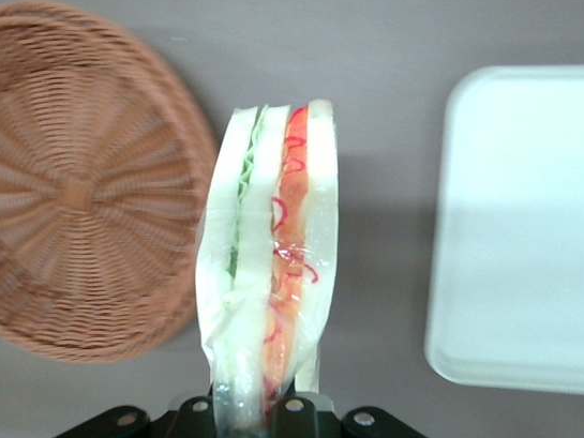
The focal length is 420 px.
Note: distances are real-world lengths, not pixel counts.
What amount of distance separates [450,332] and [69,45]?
39.7 cm

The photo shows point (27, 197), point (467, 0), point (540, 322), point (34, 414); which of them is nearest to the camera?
point (467, 0)

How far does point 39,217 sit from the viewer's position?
0.39 m

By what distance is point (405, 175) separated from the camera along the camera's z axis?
1.145 feet

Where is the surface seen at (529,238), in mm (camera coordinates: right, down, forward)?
(198, 16, 343)

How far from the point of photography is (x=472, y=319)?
364mm

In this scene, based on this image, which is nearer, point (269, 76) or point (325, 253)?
point (325, 253)

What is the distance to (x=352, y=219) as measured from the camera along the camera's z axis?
1.190ft

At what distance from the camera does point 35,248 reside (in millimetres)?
395

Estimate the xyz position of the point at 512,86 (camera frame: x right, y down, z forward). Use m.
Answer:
(0.169, -0.102, 0.323)

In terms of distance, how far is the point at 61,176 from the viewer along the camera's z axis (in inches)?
14.85

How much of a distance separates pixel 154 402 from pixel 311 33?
390 mm

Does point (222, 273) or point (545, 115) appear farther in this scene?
point (545, 115)

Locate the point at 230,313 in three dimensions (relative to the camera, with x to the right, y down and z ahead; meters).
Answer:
(-0.020, 0.031, 0.136)

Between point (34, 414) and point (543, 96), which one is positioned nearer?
point (543, 96)

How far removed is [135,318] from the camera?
0.38 metres

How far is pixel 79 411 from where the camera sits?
0.45 m

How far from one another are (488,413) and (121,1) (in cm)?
49.1

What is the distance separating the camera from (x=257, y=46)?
1.130 feet

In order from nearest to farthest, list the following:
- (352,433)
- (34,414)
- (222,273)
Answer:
1. (352,433)
2. (222,273)
3. (34,414)

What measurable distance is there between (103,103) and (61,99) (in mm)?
39

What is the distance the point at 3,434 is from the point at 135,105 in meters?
0.42

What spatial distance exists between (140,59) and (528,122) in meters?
0.30
